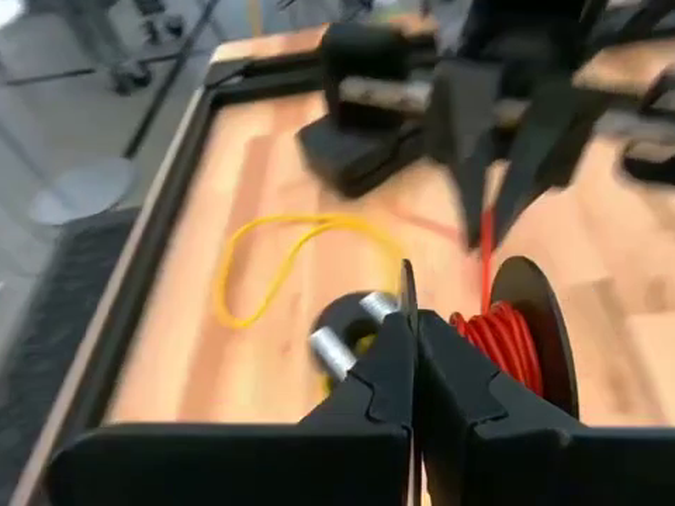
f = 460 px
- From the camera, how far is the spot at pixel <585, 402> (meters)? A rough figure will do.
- around 0.26 m
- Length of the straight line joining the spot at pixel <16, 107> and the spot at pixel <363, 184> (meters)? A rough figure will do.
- around 2.77 m
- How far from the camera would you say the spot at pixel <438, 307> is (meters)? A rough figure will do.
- around 0.33 m
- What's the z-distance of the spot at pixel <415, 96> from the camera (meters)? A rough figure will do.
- around 0.22 m
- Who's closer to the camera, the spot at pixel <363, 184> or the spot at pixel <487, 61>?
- the spot at pixel <487, 61>
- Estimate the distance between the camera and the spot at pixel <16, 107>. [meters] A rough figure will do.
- around 2.49 m
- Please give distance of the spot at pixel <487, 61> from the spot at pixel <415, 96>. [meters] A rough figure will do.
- around 0.04 m
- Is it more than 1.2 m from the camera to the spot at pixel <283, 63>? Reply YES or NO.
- NO
